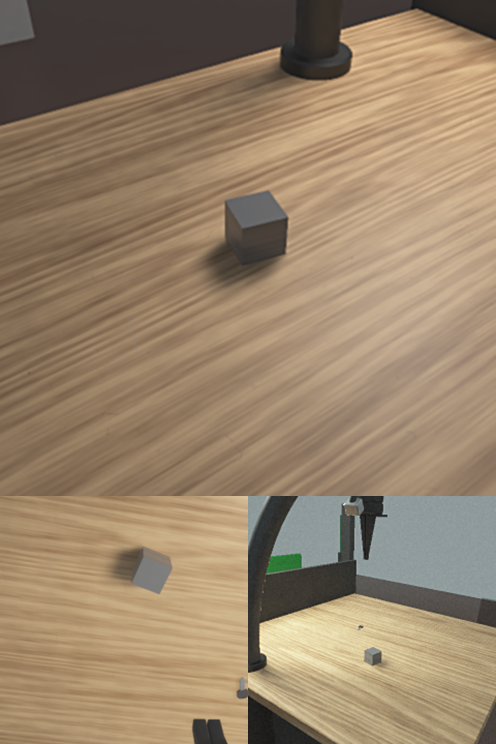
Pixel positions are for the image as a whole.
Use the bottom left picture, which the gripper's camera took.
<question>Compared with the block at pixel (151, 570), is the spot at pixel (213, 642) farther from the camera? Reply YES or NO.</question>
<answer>YES</answer>
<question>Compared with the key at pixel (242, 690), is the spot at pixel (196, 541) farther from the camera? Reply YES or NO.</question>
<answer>NO</answer>
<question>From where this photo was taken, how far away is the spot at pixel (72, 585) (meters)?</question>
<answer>Roughly 0.472 meters from the viewpoint.</answer>
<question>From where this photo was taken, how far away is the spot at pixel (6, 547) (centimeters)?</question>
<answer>It's 44.7 centimeters away.</answer>
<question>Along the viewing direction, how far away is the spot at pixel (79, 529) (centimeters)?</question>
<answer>Approximately 43.2 centimeters.</answer>
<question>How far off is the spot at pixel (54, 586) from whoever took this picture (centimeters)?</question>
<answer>Maybe 47.3 centimeters.</answer>
